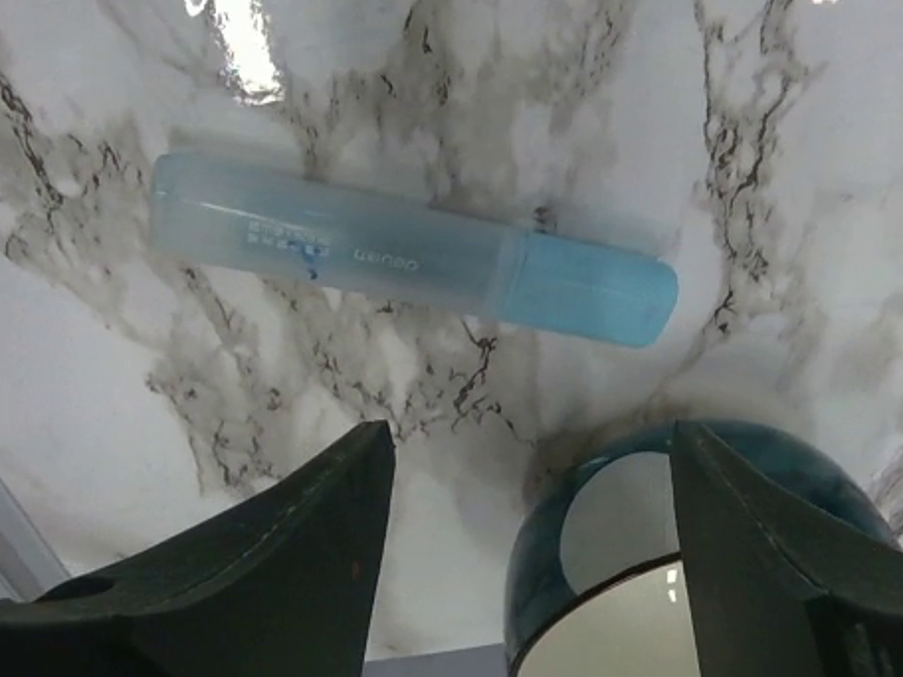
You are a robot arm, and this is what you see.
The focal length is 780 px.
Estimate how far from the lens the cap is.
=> 0.182 meters
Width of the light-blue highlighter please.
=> 0.021 meters
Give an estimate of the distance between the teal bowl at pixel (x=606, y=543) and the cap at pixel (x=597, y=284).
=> 0.061 meters
